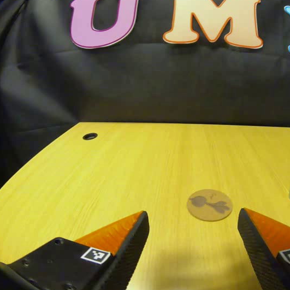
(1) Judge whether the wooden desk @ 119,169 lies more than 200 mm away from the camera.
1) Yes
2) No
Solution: 1
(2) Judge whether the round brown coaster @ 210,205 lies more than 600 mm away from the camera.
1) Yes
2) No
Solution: 2
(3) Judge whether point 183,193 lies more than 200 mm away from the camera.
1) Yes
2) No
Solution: 1
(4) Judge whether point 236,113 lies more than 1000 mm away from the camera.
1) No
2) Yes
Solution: 1
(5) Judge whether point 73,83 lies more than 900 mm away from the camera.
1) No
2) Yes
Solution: 1
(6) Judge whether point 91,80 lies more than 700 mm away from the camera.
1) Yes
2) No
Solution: 2
